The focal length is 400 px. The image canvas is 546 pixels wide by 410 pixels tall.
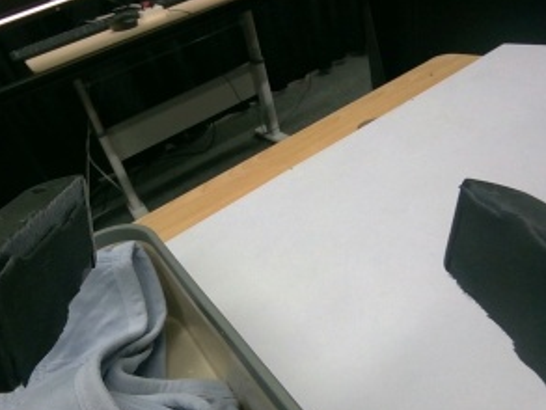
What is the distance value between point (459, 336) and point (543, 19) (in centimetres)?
103.3

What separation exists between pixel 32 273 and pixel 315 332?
0.756ft

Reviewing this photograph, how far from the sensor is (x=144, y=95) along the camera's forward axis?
169.9 cm

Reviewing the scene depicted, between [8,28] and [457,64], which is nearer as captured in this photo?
[457,64]

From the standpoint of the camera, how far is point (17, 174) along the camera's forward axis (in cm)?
140.4

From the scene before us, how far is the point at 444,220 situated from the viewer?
338 mm

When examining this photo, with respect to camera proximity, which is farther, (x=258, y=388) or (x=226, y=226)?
(x=226, y=226)

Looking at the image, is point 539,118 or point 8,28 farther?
point 8,28

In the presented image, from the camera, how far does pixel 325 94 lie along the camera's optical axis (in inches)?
89.72

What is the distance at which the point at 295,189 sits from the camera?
16.60 inches

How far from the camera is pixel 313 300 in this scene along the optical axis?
0.297 metres

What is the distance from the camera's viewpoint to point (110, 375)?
0.201 meters

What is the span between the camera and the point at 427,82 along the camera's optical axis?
2.013 feet

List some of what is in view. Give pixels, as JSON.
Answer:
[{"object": "soft pale blue crumpled cloth", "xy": [114, 358]}]

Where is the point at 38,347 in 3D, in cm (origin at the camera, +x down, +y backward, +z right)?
(2.6, -7.0, -4.3)

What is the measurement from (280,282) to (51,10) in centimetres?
144.6

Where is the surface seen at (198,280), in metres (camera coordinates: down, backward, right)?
(0.064, -0.340, -0.064)

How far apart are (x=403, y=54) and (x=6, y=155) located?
4.666 feet
